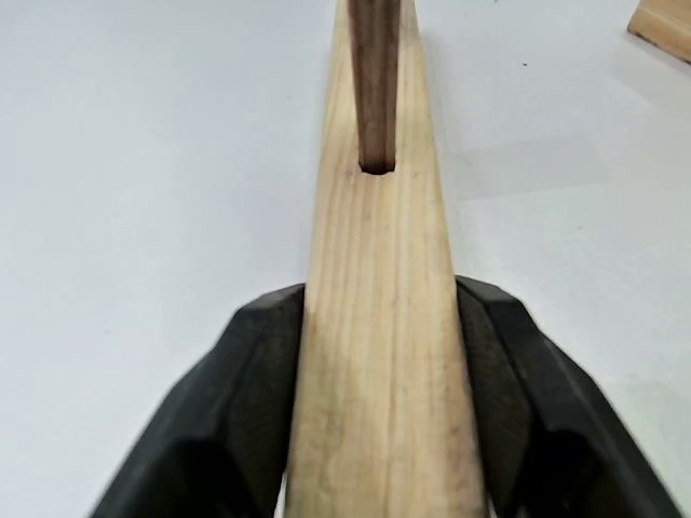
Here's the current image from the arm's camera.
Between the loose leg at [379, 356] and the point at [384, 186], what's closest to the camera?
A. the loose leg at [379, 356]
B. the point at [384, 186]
A. the loose leg at [379, 356]
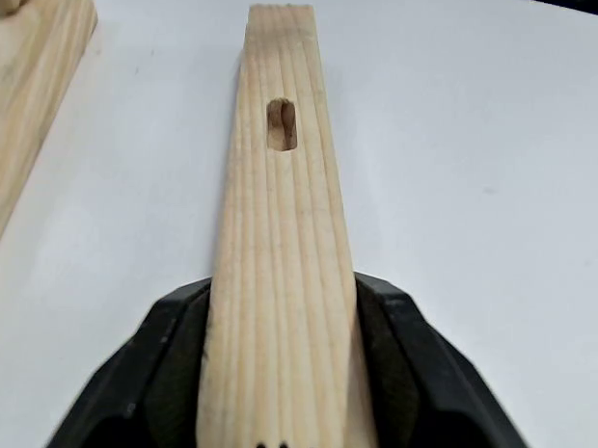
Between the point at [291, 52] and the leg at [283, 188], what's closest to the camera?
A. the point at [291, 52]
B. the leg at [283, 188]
B. the leg at [283, 188]
